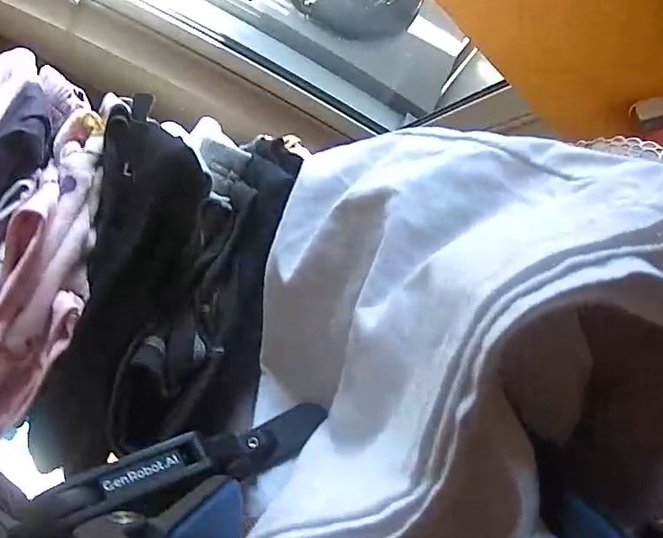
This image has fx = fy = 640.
At what distance from the camera does the spot at pixel x=54, y=186 appear?
About 43.4 cm
How far do you reckon the spot at pixel x=57, y=309 is from the spot at pixel x=184, y=209?
About 11.5 cm
What's the camera depth reading for the spot at pixel x=219, y=399?
About 45.5 cm
How long would a straight line from the spot at pixel x=54, y=186 to the spot at pixel x=609, y=124 be?
About 65.2 cm
